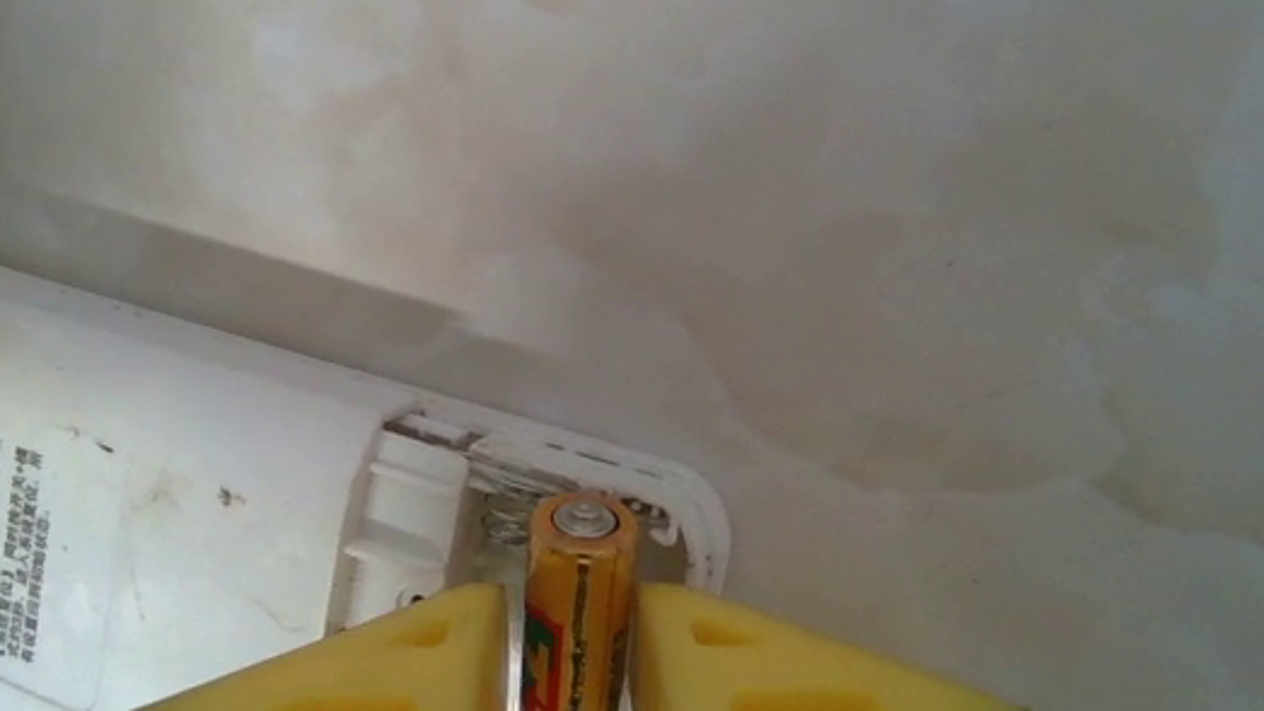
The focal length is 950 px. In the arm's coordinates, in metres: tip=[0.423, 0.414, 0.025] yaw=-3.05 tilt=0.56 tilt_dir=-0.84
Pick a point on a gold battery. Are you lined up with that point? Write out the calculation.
Gold battery: pixel (581, 584)
Where the gripper would land: (574, 630)
Offset right in the picture ~ 0.004 m
Offset up in the picture ~ 0.007 m
Picture right, in the arm's axes = (cos(yaw), sin(yaw)) = (cos(-3.05), sin(-3.05)) = (-0.996, -0.091)
Picture up, in the arm's axes = (-sin(yaw), cos(yaw)) = (0.091, -0.996)
Move = offset right * picture right + offset up * picture up = 0.004 * (-0.996, -0.091) + 0.007 * (0.091, -0.996) = (-0.003, -0.007) m
Goal = tip + move = (0.423, 0.414) + (-0.003, -0.007) = (0.420, 0.407) m
Distance to move = sqrt((-0.003)**2 + (-0.007)**2) = 0.008 m
Lined up (within 0.02 m)? 0.008 < 0.02, so yes
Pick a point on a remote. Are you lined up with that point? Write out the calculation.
Remote: pixel (184, 492)
Where the gripper would land: (574, 630)
Offset right in the picture ~ -0.041 m
Offset up in the picture ~ 0.012 m
Picture right, in the arm's axes = (cos(yaw), sin(yaw)) = (cos(-3.05), sin(-3.05)) = (-0.996, -0.091)
Picture up, in the arm's axes = (-sin(yaw), cos(yaw)) = (0.091, -0.996)
Move = offset right * picture right + offset up * picture up = -0.041 * (-0.996, -0.091) + 0.012 * (0.091, -0.996) = (0.042, -0.008) m
Goal = tip + move = (0.423, 0.414) + (0.042, -0.008) = (0.465, 0.406) m
Distance to move = sqrt(0.042**2 + (-0.008)**2) = 0.043 m
Lined up (within 0.02 m)? 0.043 >= 0.02, so no
